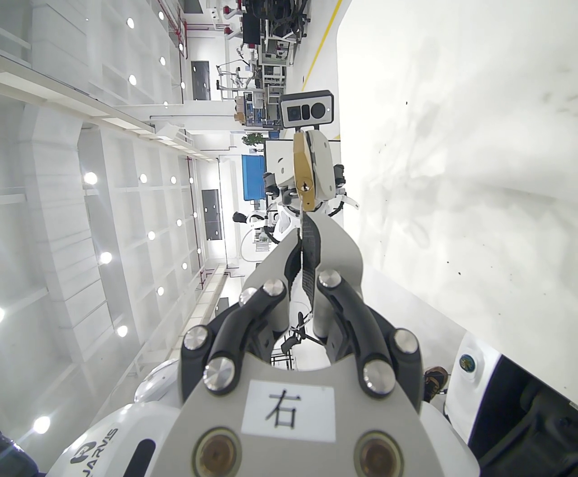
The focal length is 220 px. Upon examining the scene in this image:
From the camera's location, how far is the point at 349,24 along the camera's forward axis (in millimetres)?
468

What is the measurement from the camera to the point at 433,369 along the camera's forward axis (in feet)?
3.33

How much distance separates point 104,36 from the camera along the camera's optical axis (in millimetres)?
3065

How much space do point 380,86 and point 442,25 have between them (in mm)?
143

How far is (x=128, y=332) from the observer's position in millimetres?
3736

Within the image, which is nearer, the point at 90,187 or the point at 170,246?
the point at 90,187

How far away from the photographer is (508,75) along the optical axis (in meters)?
0.18

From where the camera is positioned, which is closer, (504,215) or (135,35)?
(504,215)

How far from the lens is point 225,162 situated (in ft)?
19.98

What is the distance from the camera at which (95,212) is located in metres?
3.33

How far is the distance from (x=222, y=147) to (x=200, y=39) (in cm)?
294.2

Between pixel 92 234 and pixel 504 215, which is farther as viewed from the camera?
pixel 92 234

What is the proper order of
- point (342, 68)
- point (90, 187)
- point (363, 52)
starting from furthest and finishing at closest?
point (90, 187), point (342, 68), point (363, 52)

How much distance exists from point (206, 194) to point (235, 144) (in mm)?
1662

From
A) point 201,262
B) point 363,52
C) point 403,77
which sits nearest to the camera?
point 403,77

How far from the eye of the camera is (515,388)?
47.9 centimetres

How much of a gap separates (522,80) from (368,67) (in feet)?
1.04

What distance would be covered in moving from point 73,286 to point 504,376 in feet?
14.49

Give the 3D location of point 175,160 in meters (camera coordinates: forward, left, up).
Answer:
(5.702, 3.346, 1.886)

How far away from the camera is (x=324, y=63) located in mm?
2832

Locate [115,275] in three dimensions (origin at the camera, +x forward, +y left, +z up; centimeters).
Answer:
(353.6, 320.6, -80.3)

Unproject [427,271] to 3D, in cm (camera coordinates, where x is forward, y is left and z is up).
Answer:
(31.5, -18.8, -6.1)

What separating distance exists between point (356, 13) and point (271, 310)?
613mm
